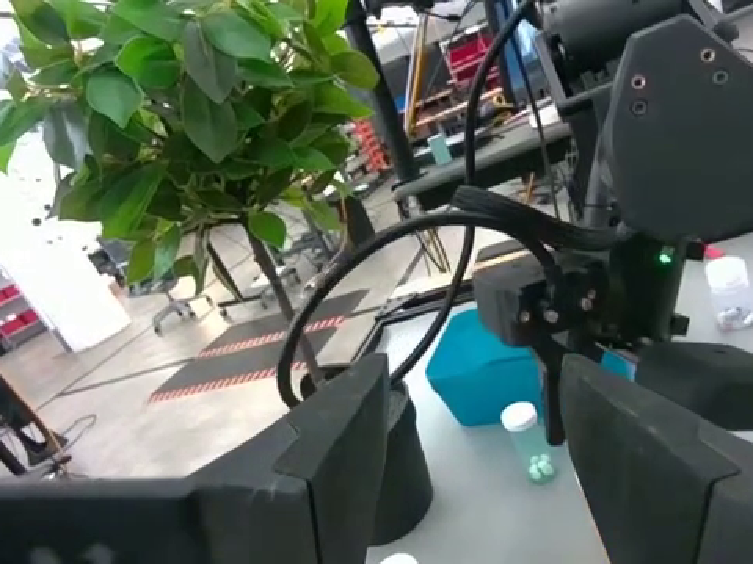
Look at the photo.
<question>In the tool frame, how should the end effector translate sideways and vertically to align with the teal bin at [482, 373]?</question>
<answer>right 3.6 cm / down 17.3 cm</answer>
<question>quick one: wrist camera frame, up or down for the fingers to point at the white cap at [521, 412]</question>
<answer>down</answer>
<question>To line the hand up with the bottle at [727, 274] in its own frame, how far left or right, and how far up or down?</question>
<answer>right 25.5 cm / down 8.9 cm</answer>
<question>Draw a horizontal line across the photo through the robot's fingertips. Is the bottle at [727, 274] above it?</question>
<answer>yes</answer>
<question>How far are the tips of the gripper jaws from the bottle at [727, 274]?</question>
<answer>approximately 42.9 cm</answer>
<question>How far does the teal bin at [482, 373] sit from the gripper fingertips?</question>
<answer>approximately 35.3 cm</answer>
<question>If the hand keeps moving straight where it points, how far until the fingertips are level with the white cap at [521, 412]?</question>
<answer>approximately 23.1 cm</answer>
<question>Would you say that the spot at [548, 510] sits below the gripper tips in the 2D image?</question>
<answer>yes</answer>
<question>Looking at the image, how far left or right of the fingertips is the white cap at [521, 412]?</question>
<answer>right 5.8 cm</answer>
